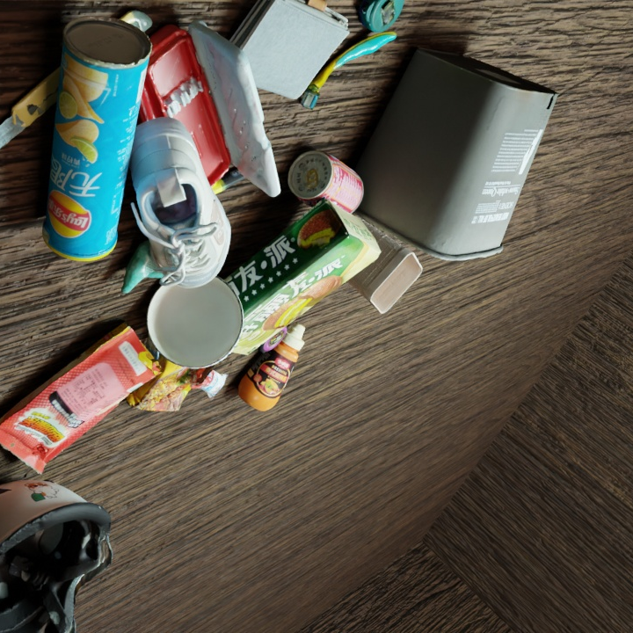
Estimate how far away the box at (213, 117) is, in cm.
77.5
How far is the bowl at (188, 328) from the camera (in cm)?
98.4
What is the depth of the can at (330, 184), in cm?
100.8
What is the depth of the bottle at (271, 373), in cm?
126.9
